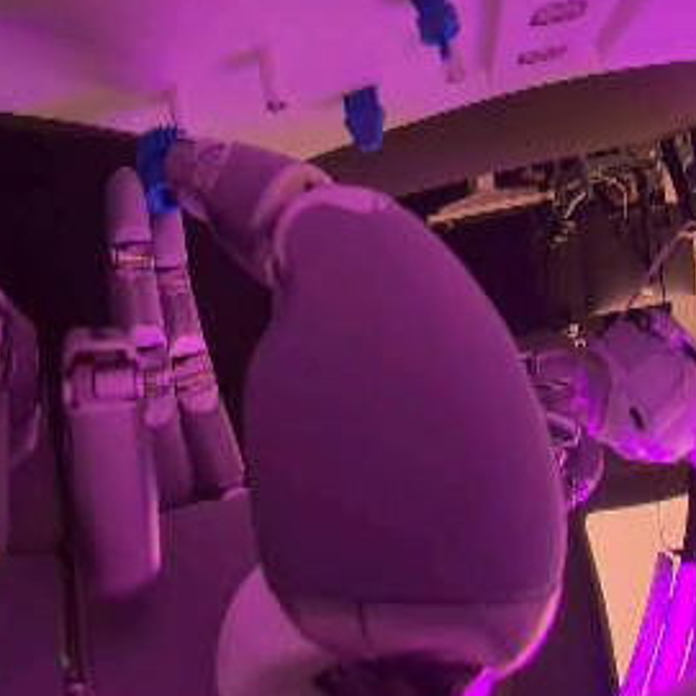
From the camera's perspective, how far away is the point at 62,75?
0.074 meters

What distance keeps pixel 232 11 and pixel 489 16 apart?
0.099 meters

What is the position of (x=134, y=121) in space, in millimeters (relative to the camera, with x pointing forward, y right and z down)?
(123, -94, -84)

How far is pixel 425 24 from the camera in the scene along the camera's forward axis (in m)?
0.098

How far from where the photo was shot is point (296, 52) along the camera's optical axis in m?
0.116

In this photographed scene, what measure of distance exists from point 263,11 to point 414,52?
3.10 inches

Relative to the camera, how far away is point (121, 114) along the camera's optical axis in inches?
4.45

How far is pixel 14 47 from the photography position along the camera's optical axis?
0.167 ft

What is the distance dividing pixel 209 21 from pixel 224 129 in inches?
3.40

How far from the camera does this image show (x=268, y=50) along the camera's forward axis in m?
0.109

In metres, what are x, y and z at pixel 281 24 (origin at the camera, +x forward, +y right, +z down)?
(0.096, -0.018, -0.088)

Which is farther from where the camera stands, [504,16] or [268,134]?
[268,134]

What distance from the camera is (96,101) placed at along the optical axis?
0.096 meters

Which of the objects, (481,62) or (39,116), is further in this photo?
(481,62)

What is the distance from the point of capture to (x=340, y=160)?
292 millimetres

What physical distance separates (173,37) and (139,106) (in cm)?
4.5

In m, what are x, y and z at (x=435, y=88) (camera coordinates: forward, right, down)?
(0.182, 0.058, -0.118)

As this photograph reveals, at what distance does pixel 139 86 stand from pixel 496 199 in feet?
4.958

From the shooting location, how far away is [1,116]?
0.236 feet
